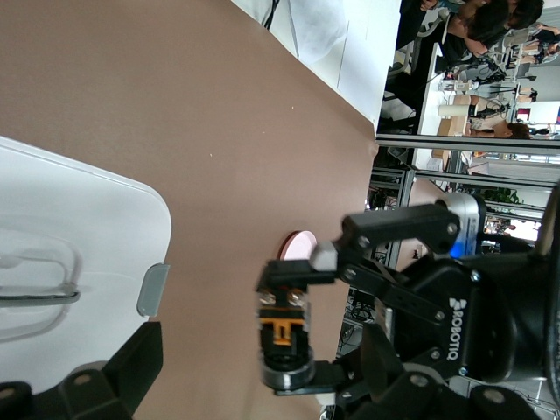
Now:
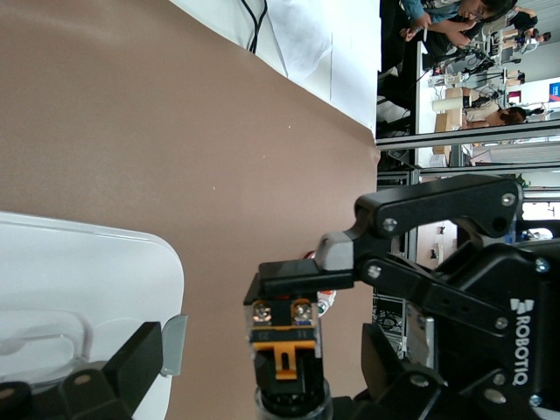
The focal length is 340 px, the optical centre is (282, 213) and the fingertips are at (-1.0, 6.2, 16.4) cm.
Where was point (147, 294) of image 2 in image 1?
[135, 238]
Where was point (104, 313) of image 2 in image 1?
[94, 248]
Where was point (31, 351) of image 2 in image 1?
[26, 269]
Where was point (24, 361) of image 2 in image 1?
[19, 278]
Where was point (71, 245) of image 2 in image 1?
[72, 181]
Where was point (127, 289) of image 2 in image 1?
[118, 230]
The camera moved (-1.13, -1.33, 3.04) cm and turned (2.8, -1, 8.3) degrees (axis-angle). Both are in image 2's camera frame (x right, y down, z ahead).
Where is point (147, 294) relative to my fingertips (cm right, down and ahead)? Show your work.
Match in image 1: (135, 238)
Lens distortion: small
With the camera's turn undone = (135, 238) rotated by (-2.8, 1, -8.3) degrees = (147, 275)
Parallax in y = 275 - 294 = -19 px
Pixels from centre = 275 - 213 = 62 px
Depth = (focal length · move down - pixels from centre · move ahead) / parallax = (340 · (-1.33) - 62 · 3.04) / (-19) = (-452.2 - 188.48) / (-19) = -640.68 / (-19) = 33.7 cm
Right of the camera = (x - centre x) · depth / focal length = (147 - 282) · 33.7 / 340 = -13.4 cm
Down from the camera = (y - centre y) · depth / focal length = (294 - 213) · 33.7 / 340 = 8.0 cm
From the fingertips = (right, down, depth) - fingertips = (-13.4, 8.0, 33.7) - (-1.0, 6.2, 16.4) = (-12.4, 1.8, 17.3) cm
Would the fingertips close on that exact spot? no
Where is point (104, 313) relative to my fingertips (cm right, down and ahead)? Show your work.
Match in image 1: (94, 248)
Lens distortion: small
With the camera's turn undone = (94, 248) rotated by (-2.8, 1, -8.3) degrees = (108, 291)
Parallax in y = 291 - 313 = -22 px
Pixels from centre = 291 - 213 = 78 px
Depth = (focal length · move down - pixels from centre · move ahead) / parallax = (340 · (-1.33) - 78 · 3.04) / (-22) = (-452.2 - 237.12) / (-22) = -689.32 / (-22) = 31.3 cm
Right of the camera ≈ -16.6 cm
Down from the camera ≈ 9.3 cm
From the fingertips = (right, down, depth) - fingertips = (-16.6, 9.3, 31.3) - (-1.0, 6.2, 16.4) = (-15.6, 3.1, 14.9) cm
Would the fingertips close on that exact spot? no
